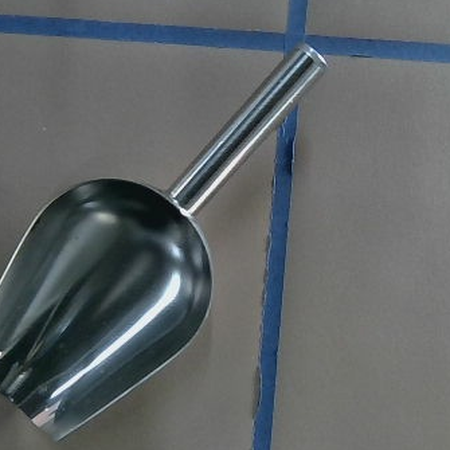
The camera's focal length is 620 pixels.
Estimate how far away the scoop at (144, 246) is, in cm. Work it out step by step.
Actual span ≈ 23.4 cm
Edge pixels: (0, 390), (324, 67)
Span in the image = √((324 - 0)² + (390 - 67)²) = 457 px
Distance from the camera = focal length × actual span / span in the image = 620 × 23.4 / 457 = 31.7 cm
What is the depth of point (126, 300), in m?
0.317
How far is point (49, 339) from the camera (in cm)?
32.1
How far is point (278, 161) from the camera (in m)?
0.338
